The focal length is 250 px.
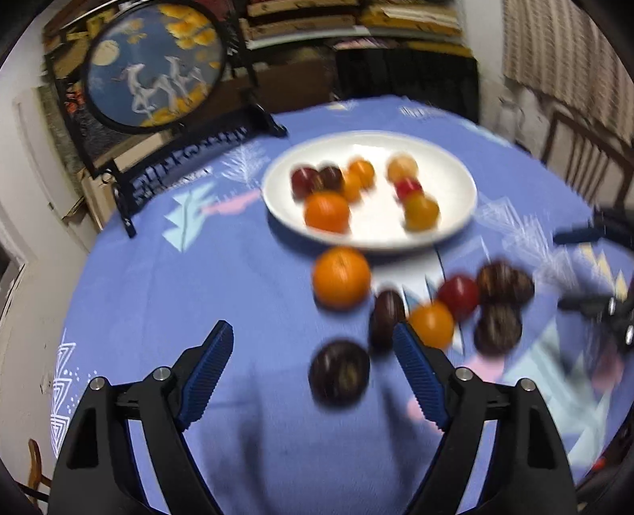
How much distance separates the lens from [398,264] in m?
0.217

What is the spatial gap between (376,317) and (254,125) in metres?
0.532

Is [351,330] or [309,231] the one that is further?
[309,231]

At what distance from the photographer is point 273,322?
0.195m

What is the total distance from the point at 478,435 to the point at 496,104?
177.7 cm

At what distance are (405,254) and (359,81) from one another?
8.741 feet

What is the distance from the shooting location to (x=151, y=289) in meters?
0.242

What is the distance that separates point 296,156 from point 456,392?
339 millimetres

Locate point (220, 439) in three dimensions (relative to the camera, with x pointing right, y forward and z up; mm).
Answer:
(-68, 130, -130)

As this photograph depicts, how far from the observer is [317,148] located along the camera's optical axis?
352mm

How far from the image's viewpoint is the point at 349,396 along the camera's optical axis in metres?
0.132

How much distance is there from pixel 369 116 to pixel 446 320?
52.7cm

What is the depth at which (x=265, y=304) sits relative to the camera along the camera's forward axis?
8.25 inches

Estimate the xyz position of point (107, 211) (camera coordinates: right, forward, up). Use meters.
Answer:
(-1.175, 0.990, 0.262)

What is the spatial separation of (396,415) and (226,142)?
0.560m

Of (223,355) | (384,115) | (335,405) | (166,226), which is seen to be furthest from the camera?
(384,115)

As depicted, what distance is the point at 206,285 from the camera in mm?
234

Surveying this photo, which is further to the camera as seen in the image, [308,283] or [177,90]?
[177,90]

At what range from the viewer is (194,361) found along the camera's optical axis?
78 mm

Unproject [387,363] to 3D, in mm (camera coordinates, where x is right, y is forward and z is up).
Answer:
(50, 159, -75)

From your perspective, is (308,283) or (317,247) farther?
(317,247)

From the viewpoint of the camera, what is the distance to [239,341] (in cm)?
18.7

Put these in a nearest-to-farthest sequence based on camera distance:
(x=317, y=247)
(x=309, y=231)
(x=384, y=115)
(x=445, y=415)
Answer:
(x=445, y=415)
(x=309, y=231)
(x=317, y=247)
(x=384, y=115)
